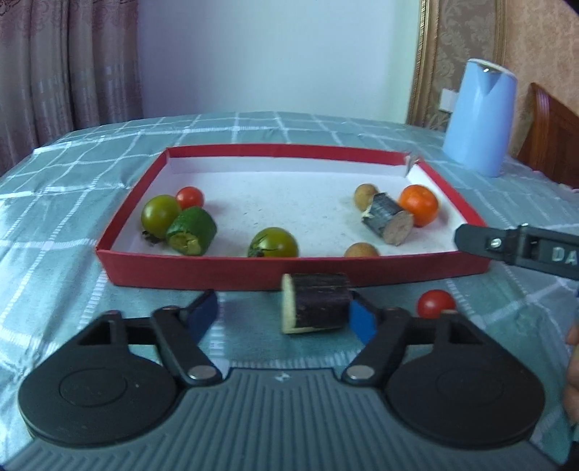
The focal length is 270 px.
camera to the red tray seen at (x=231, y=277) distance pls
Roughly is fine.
16 cm
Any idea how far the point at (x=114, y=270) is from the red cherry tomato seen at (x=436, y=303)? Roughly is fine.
21 cm
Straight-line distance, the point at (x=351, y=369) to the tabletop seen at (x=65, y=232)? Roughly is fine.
27 cm
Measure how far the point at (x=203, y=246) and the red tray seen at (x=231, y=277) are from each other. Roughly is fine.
4 cm
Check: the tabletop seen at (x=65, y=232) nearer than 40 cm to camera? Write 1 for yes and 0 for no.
1
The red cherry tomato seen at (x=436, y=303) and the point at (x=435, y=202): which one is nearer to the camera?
the red cherry tomato seen at (x=436, y=303)
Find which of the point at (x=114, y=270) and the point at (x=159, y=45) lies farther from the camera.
the point at (x=159, y=45)
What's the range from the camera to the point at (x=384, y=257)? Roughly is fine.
16 cm
